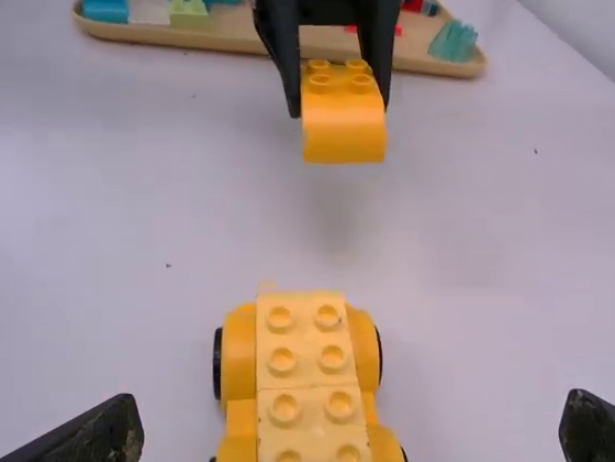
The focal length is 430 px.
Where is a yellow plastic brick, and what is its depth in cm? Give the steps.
Position in the image: (344, 127)
Edges: (302, 112), (384, 109)
Apparent span = sqrt((384 - 302)^2 + (112 - 109)^2) = 82 px
Physical span ≈ 3.1 cm
Depth = focal length * physical span / apparent span = 430 * 3.1 / 82 = 16.3 cm
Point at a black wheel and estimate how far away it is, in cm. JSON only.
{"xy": [217, 334], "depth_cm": 15.2}
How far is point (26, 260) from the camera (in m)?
0.19
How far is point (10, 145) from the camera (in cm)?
24.5
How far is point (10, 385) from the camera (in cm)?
15.5
